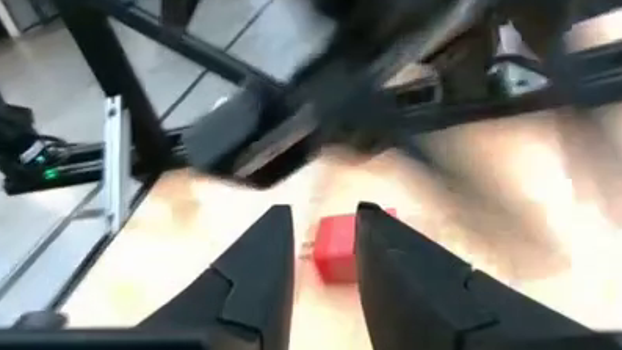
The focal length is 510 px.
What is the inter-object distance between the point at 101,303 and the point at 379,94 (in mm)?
362

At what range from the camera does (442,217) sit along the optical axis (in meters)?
0.387

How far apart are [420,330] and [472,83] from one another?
435 millimetres

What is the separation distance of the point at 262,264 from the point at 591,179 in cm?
35.8

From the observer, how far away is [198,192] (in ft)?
1.750

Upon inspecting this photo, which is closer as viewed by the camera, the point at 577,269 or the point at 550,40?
the point at 550,40

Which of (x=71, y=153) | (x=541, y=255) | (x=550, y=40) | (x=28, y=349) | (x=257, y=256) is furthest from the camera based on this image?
(x=71, y=153)

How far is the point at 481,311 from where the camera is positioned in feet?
0.212

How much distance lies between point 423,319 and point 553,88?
43.0 centimetres

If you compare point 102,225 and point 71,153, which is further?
point 71,153

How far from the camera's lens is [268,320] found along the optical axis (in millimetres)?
64

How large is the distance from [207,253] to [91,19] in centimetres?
27.2

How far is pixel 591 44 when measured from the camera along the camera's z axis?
1.622ft

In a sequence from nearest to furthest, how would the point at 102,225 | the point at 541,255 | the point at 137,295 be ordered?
1. the point at 541,255
2. the point at 137,295
3. the point at 102,225

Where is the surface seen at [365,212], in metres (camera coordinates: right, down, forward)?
(0.011, 0.007, 0.103)

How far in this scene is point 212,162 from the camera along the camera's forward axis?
0.171 metres

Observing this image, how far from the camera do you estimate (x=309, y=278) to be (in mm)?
376

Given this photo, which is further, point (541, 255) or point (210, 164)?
point (541, 255)

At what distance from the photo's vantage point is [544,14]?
0.147 metres

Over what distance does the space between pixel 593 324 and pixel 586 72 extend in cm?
25.3

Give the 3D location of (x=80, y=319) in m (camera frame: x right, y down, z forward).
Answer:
(-0.194, 0.121, 0.419)

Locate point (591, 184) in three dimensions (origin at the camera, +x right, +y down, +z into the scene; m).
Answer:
(0.193, 0.006, 0.367)

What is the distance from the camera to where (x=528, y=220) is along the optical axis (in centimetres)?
35.8
